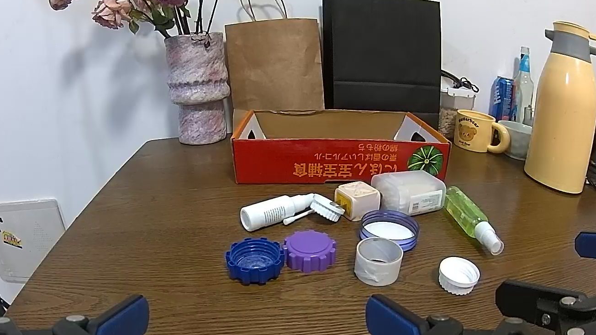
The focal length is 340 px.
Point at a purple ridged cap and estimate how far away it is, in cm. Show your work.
Position in the image: (308, 251)
Endpoints: (286, 253), (335, 248)
Apparent size = sqrt((335 - 286)**2 + (253 - 248)**2) = 49 px
Physical size ~ 5.0 cm
Depth = focal length * physical size / apparent size = 340 * 5.0 / 49 = 34.7 cm
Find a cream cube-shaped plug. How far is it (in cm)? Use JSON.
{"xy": [356, 199], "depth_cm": 38.8}
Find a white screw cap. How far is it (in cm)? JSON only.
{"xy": [459, 275], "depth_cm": 27.2}
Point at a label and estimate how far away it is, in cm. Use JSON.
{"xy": [426, 201], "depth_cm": 39.0}
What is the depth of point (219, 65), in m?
0.666
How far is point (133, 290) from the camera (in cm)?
30.8
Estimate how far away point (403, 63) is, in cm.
63.8
